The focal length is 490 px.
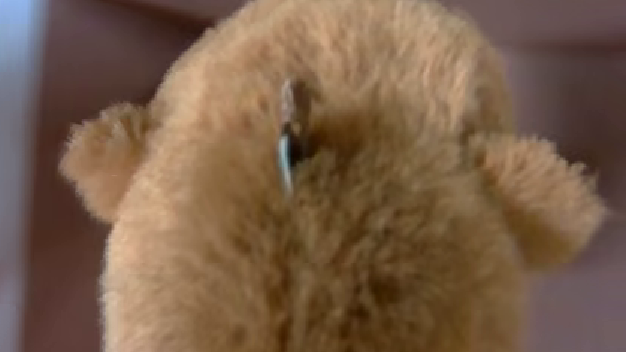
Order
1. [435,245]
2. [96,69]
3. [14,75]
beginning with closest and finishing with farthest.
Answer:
[435,245] < [14,75] < [96,69]

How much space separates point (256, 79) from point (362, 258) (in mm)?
35

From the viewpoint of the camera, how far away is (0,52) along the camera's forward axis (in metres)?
0.12

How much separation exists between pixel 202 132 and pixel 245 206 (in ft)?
0.05

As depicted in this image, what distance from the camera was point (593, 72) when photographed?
0.15 m

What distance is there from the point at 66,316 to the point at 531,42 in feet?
0.53

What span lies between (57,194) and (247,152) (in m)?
0.08

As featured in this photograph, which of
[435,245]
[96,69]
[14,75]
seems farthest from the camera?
[96,69]

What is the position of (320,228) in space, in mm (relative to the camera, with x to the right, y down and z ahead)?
(1, 8, 73)

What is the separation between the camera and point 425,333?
0.07 metres

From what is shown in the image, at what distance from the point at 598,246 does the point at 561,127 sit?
4.0 centimetres

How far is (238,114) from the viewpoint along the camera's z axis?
0.265ft

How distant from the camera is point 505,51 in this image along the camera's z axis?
0.515ft

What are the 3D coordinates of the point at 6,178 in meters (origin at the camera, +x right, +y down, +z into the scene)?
(-0.076, 0.000, 0.120)

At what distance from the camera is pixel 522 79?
0.519 feet

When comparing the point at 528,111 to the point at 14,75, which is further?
the point at 528,111

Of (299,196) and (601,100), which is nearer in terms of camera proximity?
(299,196)

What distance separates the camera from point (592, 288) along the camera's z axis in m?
0.16

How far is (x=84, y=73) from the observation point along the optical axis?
5.34 inches

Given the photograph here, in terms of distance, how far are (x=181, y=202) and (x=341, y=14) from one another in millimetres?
43

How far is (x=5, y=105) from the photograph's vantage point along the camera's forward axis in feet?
0.39

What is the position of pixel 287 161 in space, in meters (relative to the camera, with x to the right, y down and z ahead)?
(-0.004, -0.002, 0.076)
